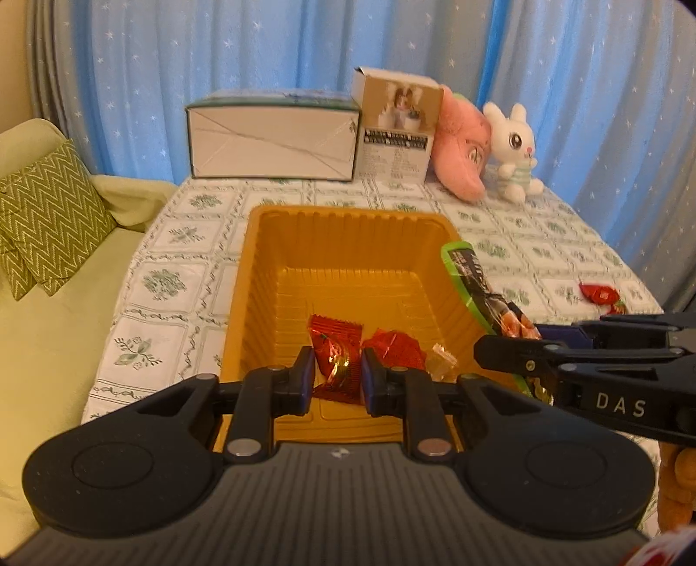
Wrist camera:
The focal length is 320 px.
What depth does the camera see the orange tray at (348, 221) at (m)? A rough figure will do. Tell me briefly.
0.33 m, roughly.
Quick one: depth of the taller carton at (397, 126) (m)? A rough figure will do. Tell me briefly.
About 0.49 m.
Along the viewing direction, how far away is the red candy packet at (335, 348) (m)? A rough figure will do. Tell me briefly.
Maybe 0.15 m.
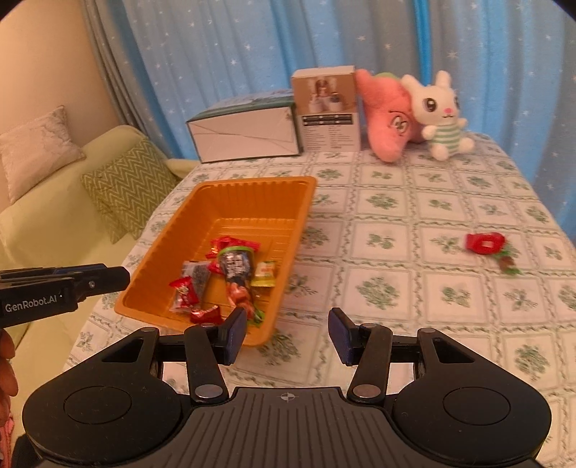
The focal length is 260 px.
What depth does the camera see the rabbit toy at (440, 115) at (m)? A rough figure will do. Tell me briefly.
0.42 m, roughly.
Quick one: depth of pixel (211, 133) (m)? A rough figure will do. Tell me briefly.
About 0.60 m.
Along the viewing direction, how far away is the printed cloth at (413, 230) (m)? A rough figure will do. Tell me briefly.
Maybe 0.36 m.
